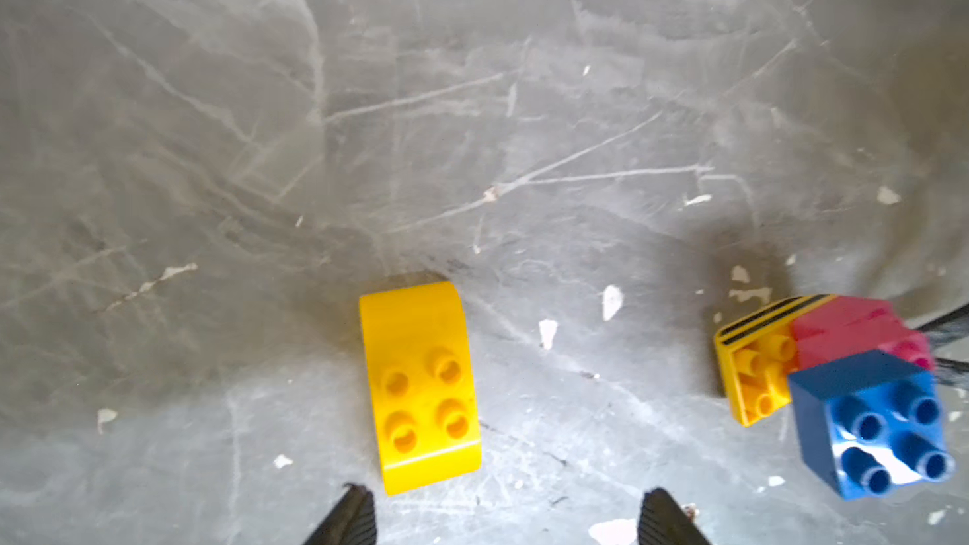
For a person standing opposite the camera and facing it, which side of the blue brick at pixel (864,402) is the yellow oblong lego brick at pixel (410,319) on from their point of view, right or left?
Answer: Right.
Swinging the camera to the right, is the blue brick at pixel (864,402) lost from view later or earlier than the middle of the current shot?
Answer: Later.
